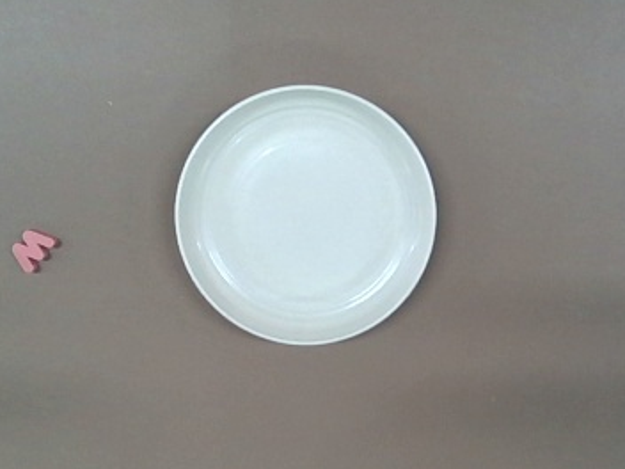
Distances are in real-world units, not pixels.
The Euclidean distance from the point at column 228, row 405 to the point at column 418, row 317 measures 7.0 inches.
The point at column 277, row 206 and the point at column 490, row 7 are 8.6 inches apart.
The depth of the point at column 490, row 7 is 20.6 inches.
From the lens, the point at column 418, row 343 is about 22.2 inches away.
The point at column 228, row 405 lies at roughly 22.7 inches from the camera.
